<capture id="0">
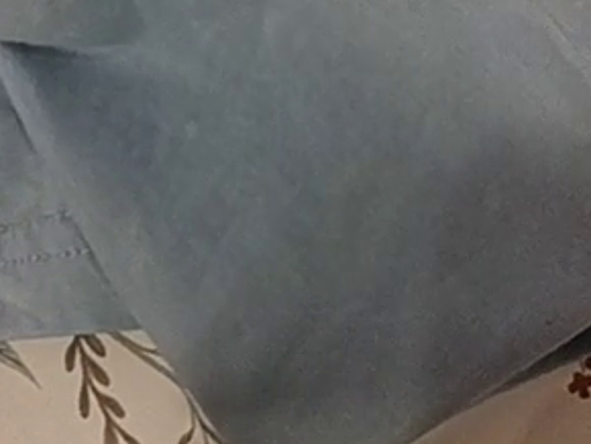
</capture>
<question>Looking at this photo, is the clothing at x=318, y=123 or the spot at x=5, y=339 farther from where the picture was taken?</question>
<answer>the spot at x=5, y=339</answer>
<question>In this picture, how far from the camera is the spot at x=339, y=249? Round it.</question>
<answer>10 cm</answer>
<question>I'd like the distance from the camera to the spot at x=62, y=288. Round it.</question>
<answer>12 cm</answer>
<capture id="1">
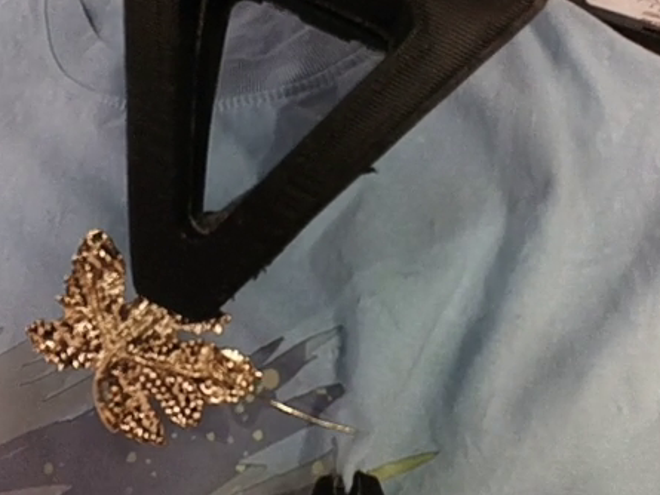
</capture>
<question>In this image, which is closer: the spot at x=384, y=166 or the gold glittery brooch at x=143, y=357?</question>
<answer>the gold glittery brooch at x=143, y=357</answer>
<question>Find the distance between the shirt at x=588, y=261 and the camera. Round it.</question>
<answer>12 cm</answer>
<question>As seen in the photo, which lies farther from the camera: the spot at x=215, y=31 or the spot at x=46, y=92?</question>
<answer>the spot at x=46, y=92</answer>
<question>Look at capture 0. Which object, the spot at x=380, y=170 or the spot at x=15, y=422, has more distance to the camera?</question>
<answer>the spot at x=15, y=422</answer>
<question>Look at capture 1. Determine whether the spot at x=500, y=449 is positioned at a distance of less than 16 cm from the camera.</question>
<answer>yes</answer>
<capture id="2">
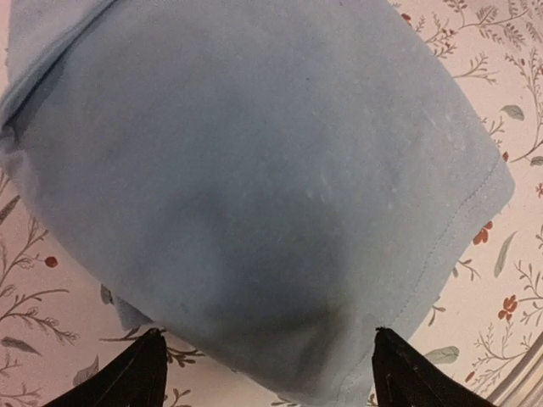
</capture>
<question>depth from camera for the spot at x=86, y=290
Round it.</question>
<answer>11 cm</answer>
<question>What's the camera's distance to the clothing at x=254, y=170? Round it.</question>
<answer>12 cm</answer>
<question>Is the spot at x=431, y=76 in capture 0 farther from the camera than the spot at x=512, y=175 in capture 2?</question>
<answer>no</answer>
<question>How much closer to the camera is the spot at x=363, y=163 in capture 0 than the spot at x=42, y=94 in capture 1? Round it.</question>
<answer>7 cm</answer>
